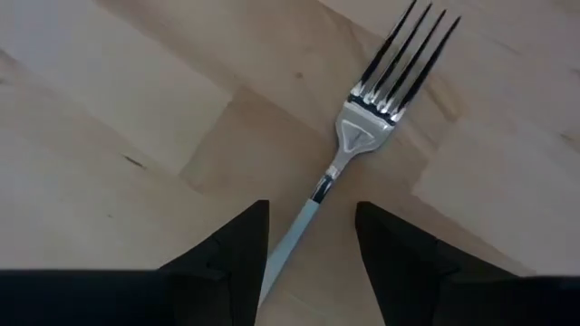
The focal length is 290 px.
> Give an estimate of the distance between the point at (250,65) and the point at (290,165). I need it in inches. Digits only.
1.7
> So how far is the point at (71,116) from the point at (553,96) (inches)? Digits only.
7.4
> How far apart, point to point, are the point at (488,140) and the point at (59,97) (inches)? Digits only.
6.8
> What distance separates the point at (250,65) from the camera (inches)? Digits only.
4.6
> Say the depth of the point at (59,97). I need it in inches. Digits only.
4.8
